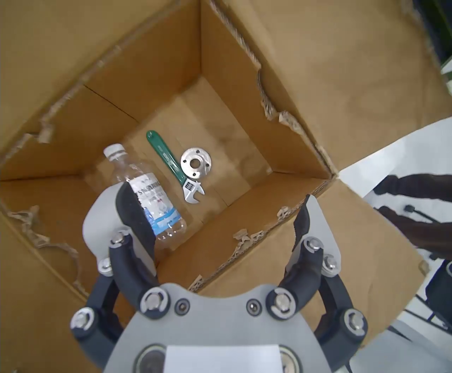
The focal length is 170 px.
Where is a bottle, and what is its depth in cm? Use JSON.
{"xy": [168, 225], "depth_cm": 27.6}
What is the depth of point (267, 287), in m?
0.062
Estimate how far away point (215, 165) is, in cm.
32.4
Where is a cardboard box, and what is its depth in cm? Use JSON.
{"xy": [219, 78], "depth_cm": 24.9}
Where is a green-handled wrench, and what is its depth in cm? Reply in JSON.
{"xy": [190, 187], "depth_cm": 31.8}
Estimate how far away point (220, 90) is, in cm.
28.1
